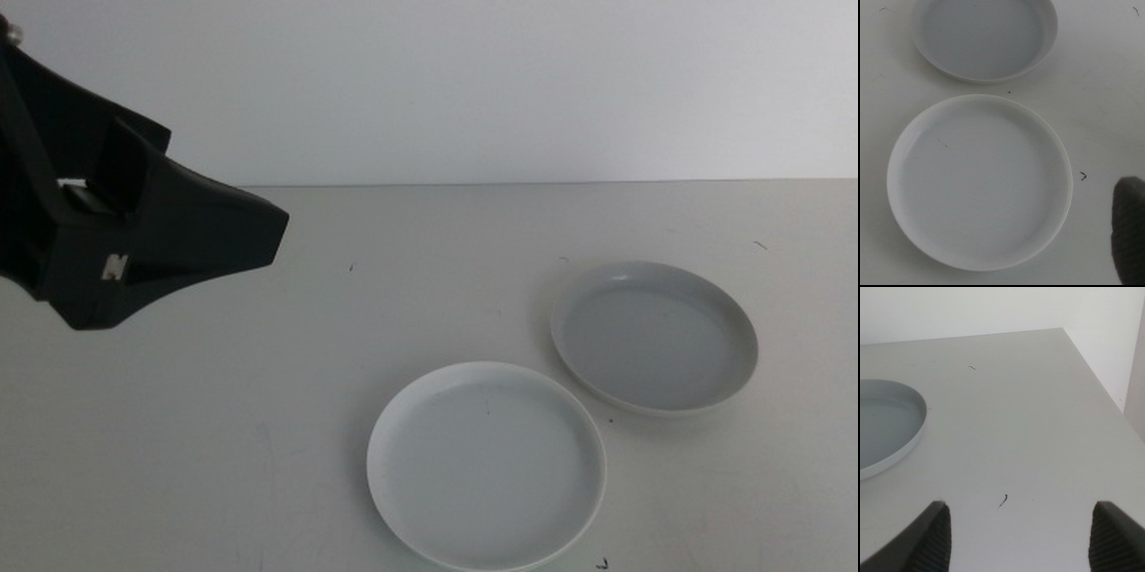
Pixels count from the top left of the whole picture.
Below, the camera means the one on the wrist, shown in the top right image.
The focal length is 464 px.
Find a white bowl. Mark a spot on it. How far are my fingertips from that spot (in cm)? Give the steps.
Where the fingertips would meet: at (974, 221), depth ~ 11.9 cm
White bowl: at (980, 178), depth ~ 49.1 cm
Forward = object depth - fingertip depth = 49.1 - 11.9 = 37.2 cm
Right of the fingertips ~ 1.9 cm
Down from the fingertips ~ 5.2 cm
Distance = sqrt(forward**2 + right**2 + down**2) = sqrt(37.2**2 + 1.9**2 + 5.2**2) = 37.6 cm
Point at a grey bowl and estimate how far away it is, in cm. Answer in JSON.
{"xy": [985, 22], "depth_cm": 63.7}
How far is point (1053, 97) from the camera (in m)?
0.565
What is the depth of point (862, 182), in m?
0.502
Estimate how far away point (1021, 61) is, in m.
0.598
